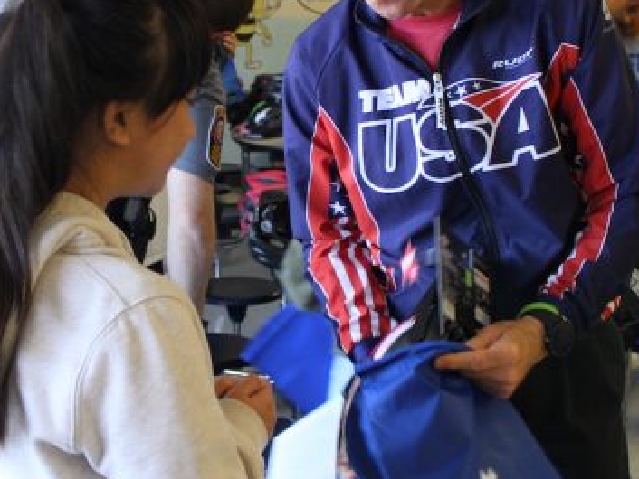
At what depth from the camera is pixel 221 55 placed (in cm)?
322

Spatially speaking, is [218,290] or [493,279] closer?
[493,279]

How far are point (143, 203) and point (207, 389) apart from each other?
6.41 feet

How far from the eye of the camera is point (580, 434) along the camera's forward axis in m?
1.68

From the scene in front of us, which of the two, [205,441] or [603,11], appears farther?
[603,11]

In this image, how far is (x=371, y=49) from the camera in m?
1.69

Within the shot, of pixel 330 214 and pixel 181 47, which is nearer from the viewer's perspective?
pixel 181 47

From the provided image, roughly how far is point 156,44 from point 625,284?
0.82 m

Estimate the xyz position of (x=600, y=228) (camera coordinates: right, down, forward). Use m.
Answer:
(0.39, -0.02, 1.62)

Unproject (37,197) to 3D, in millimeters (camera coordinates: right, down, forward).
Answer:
(-274, -40, 1072)

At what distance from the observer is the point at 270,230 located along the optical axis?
385 centimetres

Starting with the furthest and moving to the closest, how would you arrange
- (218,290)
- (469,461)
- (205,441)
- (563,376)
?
1. (218,290)
2. (563,376)
3. (469,461)
4. (205,441)

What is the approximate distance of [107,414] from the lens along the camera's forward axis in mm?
1042

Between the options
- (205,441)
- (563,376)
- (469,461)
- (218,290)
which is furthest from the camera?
(218,290)

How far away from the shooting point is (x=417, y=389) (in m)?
1.37

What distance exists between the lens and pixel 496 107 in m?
1.62

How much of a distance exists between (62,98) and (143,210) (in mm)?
1956

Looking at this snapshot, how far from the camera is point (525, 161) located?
1612mm

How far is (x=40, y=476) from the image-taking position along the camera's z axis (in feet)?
3.62

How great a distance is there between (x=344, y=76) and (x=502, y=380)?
53cm

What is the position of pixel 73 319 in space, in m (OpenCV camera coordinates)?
(-0.23, 0.08, 1.05)

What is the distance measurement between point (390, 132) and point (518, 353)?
1.28 ft

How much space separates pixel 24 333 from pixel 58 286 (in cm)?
6
